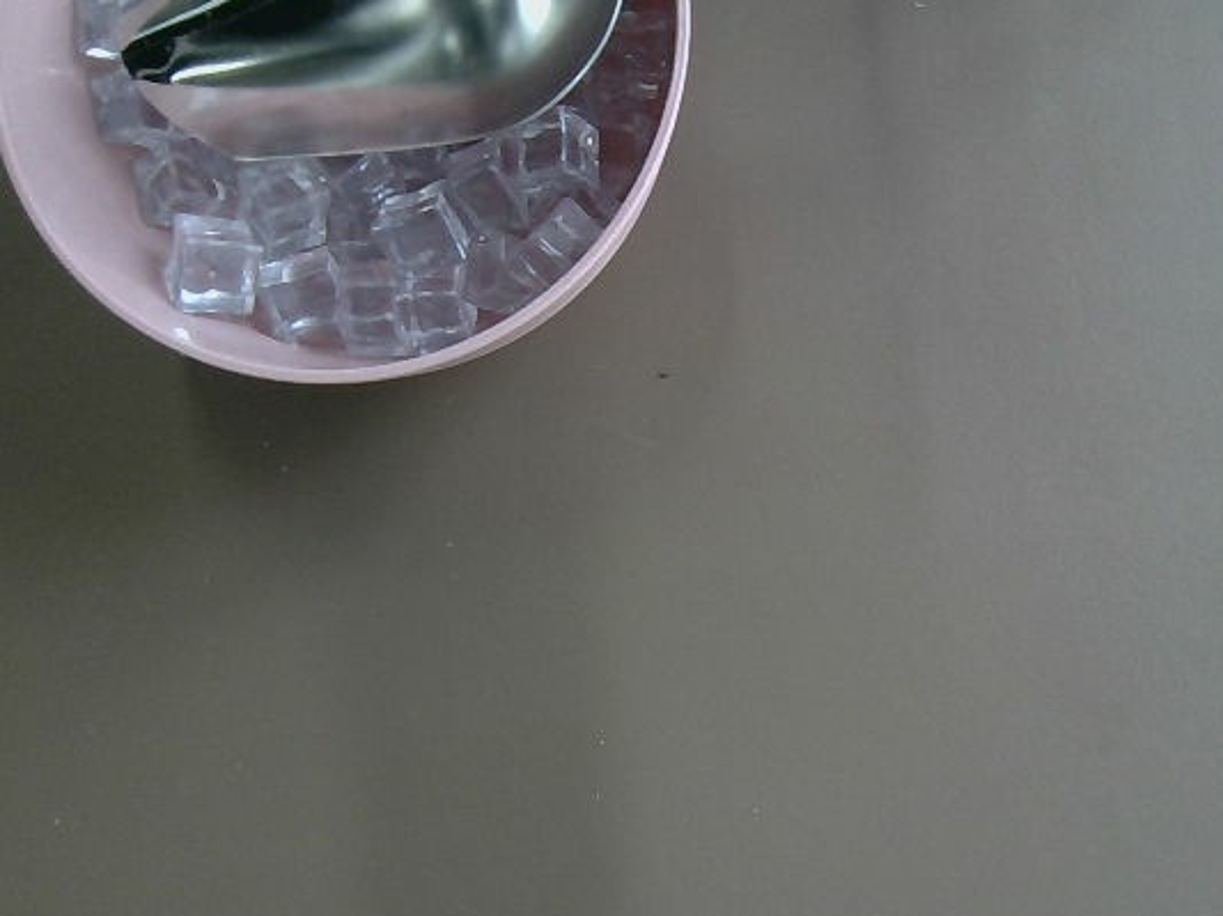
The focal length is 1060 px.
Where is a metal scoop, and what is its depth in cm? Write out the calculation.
Location: (271, 44)
Edges: (125, 49), (600, 49)
Span in the image = 600 - 125 = 475 px
Actual span ≈ 14.1 cm
Distance from the camera = focal length × actual span / span in the image = 1060 × 14.1 / 475 = 31.5 cm
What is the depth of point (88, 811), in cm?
38.2
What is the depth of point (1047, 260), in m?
0.380
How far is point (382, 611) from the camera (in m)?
0.382
